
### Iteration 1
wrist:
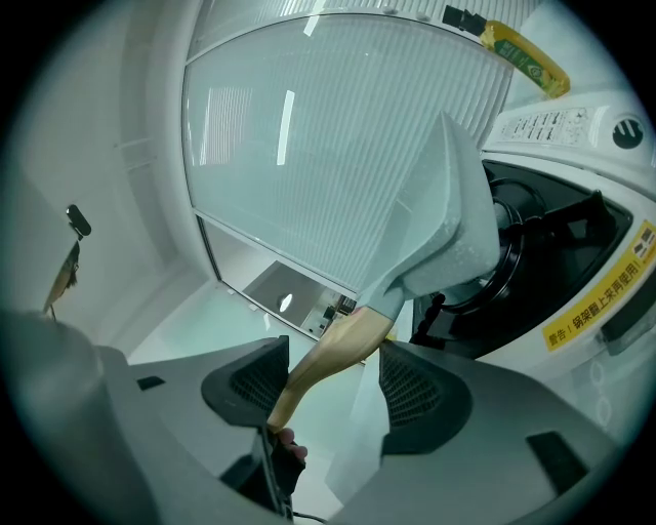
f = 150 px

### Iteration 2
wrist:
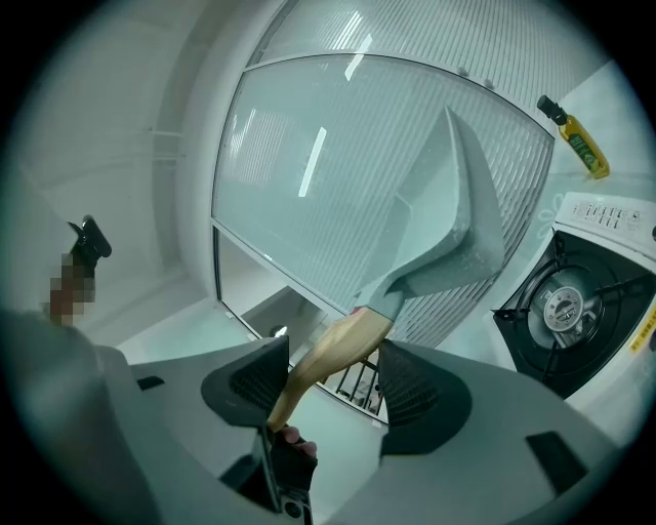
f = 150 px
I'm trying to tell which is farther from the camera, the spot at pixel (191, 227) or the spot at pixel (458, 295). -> The spot at pixel (191, 227).
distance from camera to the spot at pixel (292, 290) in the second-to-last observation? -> 2.22 m.
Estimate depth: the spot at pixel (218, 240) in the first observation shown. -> 1.56 m.
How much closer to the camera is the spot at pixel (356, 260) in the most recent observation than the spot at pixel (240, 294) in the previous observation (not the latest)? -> 0.96 m.
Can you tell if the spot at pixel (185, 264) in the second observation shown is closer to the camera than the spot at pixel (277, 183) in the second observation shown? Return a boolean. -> False
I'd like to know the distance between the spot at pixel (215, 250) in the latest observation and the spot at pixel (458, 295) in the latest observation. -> 1.60 m.
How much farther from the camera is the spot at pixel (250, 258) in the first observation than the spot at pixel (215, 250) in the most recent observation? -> 0.74 m.
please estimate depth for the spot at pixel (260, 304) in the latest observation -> 1.61 m.
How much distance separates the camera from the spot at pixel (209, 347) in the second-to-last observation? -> 1.14 m.
